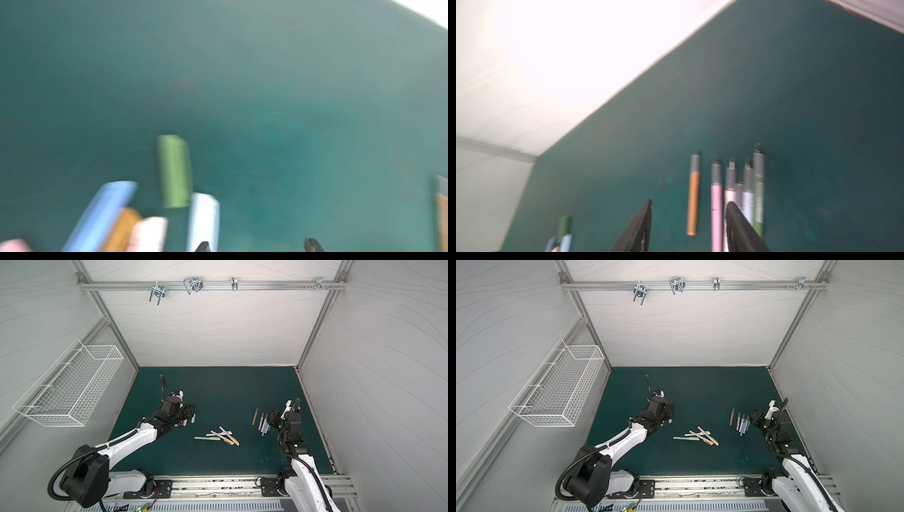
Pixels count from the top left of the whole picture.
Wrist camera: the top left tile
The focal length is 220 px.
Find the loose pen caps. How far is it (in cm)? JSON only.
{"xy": [99, 223], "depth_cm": 15.8}
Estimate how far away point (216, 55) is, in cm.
25.4
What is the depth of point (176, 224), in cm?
18.7
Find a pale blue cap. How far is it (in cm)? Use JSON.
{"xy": [203, 226], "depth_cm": 18.6}
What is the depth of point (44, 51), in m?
0.18
